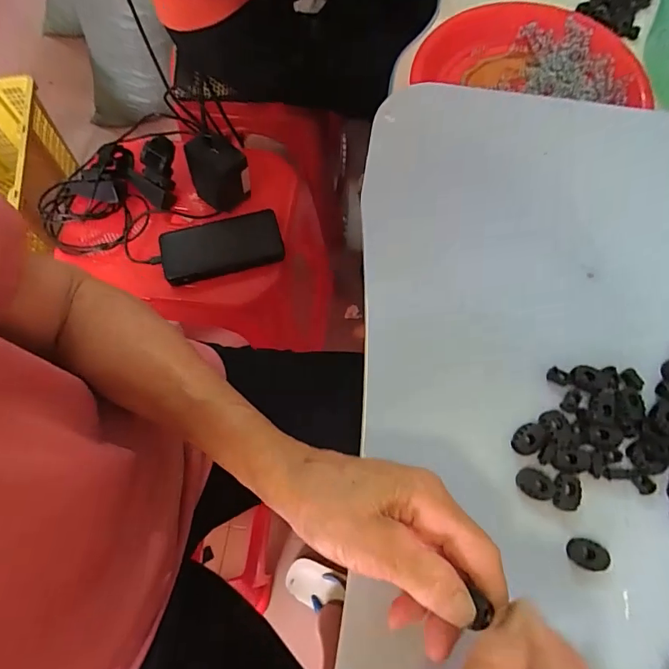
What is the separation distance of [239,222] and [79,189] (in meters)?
0.229

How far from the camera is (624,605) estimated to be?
10.41 inches

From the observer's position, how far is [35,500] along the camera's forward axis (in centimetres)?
22.4

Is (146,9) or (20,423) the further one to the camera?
(146,9)

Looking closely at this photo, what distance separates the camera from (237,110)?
776mm

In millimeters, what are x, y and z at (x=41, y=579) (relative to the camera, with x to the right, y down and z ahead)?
(-151, 126, 235)

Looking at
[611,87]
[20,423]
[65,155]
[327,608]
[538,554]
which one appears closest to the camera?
[20,423]

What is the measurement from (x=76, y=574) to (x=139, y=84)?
125.6 cm

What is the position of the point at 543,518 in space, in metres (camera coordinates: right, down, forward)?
(0.128, 0.113, 0.281)

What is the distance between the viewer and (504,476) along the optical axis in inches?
11.35

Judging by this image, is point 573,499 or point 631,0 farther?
point 631,0

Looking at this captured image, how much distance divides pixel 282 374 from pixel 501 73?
0.389 meters

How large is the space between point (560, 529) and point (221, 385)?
0.227 meters

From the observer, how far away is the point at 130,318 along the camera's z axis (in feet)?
1.019

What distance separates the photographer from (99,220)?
0.632 m

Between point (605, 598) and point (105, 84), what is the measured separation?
4.991 feet

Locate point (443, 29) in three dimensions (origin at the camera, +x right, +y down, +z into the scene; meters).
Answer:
(0.112, -0.313, 0.468)

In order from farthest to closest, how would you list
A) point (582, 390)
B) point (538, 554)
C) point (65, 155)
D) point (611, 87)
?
point (65, 155) > point (611, 87) > point (582, 390) > point (538, 554)

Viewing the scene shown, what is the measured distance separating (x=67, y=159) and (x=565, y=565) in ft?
4.630

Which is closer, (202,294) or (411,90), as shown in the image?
(411,90)

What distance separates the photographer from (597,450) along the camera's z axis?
0.289 metres

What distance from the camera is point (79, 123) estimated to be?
1.444m

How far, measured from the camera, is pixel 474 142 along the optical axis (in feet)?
1.182
